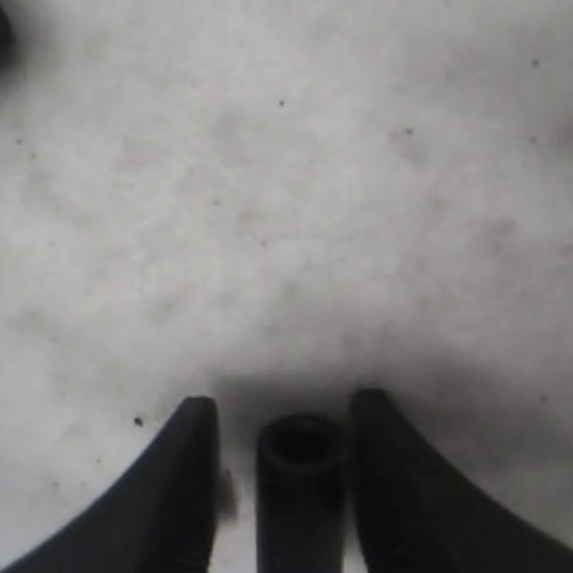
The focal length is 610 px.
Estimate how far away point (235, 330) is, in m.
0.110
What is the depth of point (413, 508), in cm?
7.9
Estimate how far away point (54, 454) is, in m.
0.133
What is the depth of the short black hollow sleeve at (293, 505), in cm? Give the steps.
Actual size ≈ 1.5 cm
Opposite edges: (257, 506), (345, 504)
Size in the image = √((345 − 257)² + (506 − 504)²) = 88 px
Depth = focal length × actual size / size in the image = 610 × 1.5 / 88 = 10.4 cm
